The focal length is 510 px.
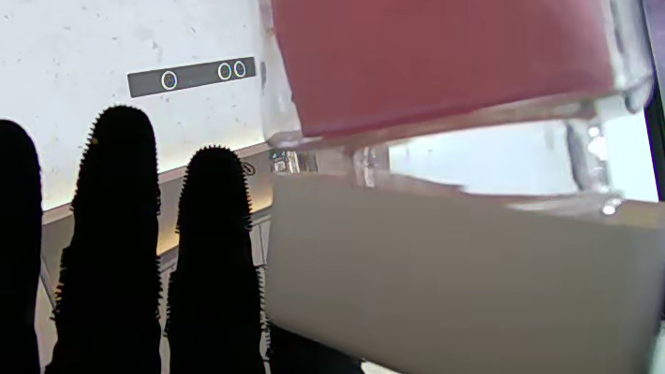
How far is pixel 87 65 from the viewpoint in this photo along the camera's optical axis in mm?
642

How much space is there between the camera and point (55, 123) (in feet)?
1.966

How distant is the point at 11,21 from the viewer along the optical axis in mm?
557

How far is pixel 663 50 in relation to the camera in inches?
28.00

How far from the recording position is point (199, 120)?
80.1 centimetres

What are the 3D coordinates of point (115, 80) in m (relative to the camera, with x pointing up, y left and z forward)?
(0.152, 0.305, 0.679)

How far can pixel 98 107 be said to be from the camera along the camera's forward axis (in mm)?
653

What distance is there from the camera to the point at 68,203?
0.609 m

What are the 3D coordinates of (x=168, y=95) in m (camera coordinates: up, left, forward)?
(0.141, 0.251, 0.753)

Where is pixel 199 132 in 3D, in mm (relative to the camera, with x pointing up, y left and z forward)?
(89, 212, 799)

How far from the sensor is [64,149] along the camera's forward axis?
607 mm

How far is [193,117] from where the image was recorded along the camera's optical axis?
0.790 m
